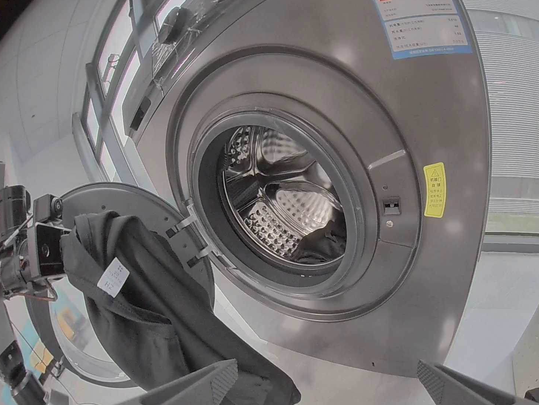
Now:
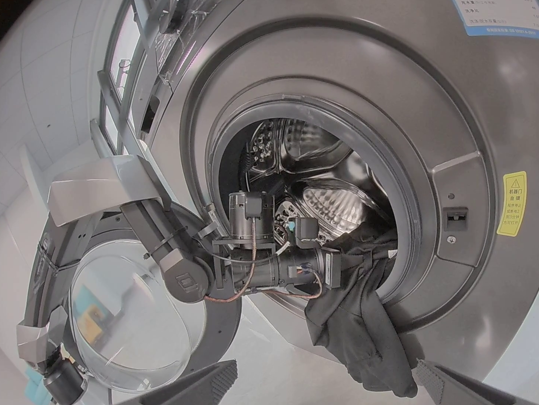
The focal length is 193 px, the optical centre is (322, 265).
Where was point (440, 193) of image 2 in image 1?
[376, 185]
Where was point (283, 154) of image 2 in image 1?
[259, 157]
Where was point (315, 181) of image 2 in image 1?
[288, 183]
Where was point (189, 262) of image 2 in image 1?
moved
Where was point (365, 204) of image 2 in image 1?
[334, 207]
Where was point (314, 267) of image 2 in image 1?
moved
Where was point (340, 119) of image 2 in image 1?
[297, 127]
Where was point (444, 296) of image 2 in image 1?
[391, 276]
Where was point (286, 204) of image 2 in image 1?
[260, 205]
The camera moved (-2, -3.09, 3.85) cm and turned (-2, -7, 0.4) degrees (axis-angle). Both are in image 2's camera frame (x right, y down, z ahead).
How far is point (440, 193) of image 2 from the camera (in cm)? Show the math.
Match in image 1: (376, 185)
Lens distortion: too large to triangulate
Depth ≈ 14.2 cm
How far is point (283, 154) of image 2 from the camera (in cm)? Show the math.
Match in image 1: (259, 157)
Lens distortion: too large to triangulate
Depth ≈ 51.6 cm
